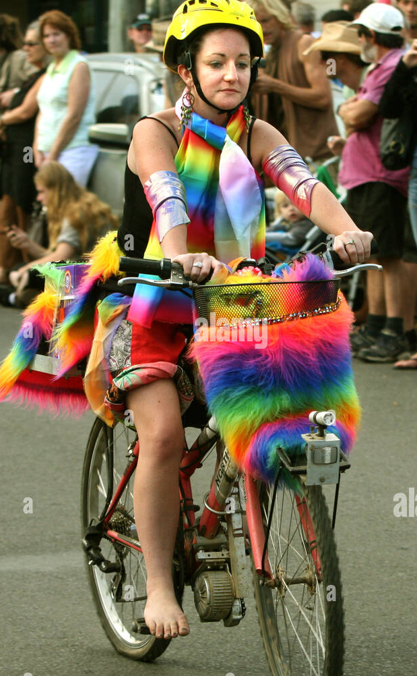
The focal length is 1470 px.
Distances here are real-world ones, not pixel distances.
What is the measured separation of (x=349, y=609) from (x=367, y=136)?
5335mm

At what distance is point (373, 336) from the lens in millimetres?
10259

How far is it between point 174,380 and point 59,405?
873mm

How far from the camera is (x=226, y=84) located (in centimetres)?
420

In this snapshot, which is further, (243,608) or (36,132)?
(36,132)

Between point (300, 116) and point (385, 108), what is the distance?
1857 mm

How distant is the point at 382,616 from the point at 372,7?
576 cm

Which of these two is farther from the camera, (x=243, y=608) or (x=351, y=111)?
(x=351, y=111)

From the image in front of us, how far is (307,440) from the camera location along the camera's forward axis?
3891 mm

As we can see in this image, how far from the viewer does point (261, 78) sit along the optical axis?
10.9 metres

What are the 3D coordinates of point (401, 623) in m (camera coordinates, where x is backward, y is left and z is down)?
(-5.08, -0.67, 0.99)

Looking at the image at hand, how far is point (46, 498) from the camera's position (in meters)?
6.77

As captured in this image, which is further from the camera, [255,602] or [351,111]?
[351,111]

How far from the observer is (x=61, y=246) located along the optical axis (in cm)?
1155

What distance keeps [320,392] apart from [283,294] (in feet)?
0.99

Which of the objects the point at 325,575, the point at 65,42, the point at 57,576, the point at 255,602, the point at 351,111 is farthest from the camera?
the point at 65,42

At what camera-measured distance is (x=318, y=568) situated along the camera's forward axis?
3.95 meters

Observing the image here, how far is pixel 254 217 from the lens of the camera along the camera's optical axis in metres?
4.26

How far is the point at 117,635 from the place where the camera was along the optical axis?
16.1 ft

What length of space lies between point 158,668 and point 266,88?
690 cm

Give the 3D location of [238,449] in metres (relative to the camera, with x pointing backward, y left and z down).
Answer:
(-4.03, -0.08, 0.31)

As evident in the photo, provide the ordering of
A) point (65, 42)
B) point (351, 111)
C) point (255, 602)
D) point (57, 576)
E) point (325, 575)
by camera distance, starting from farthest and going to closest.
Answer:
point (65, 42) → point (351, 111) → point (57, 576) → point (255, 602) → point (325, 575)

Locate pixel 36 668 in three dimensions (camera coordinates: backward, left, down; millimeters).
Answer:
(-4684, 550, 1054)
